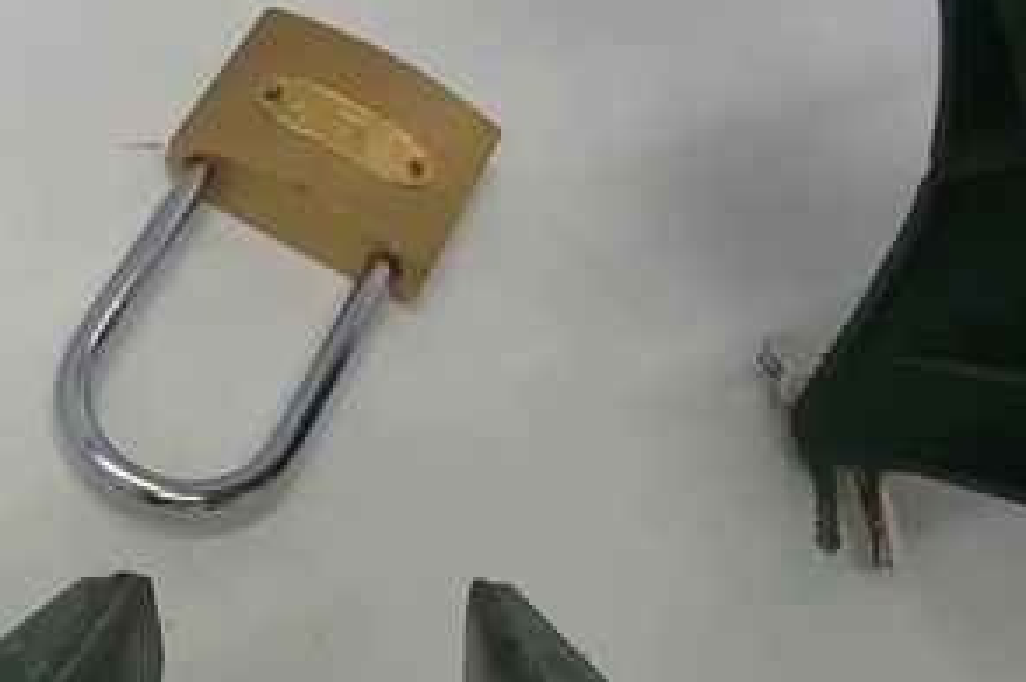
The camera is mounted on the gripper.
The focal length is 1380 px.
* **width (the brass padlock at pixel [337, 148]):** 4.6 centimeters
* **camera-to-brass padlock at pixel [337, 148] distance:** 27.0 centimeters
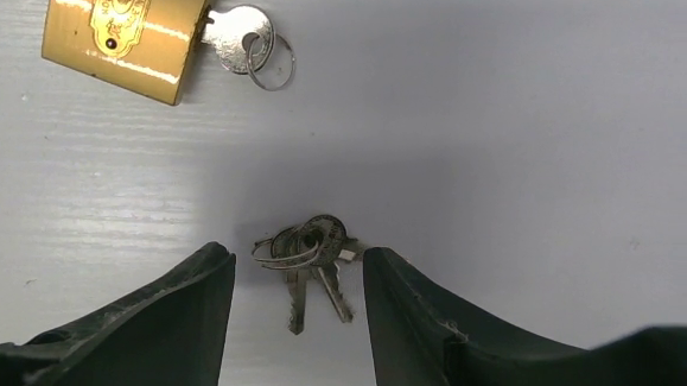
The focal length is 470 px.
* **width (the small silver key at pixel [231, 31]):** 2.1 centimeters
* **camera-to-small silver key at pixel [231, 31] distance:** 14.0 centimeters
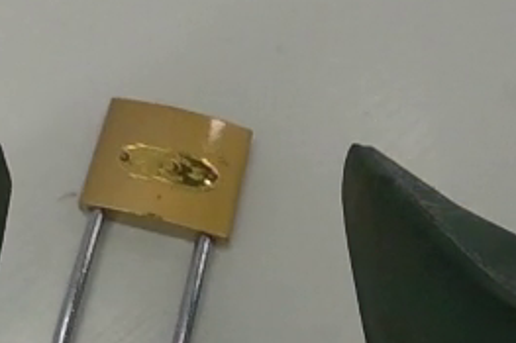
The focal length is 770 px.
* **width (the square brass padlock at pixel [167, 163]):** 5.5 centimeters
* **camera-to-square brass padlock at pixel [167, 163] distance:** 28.4 centimeters
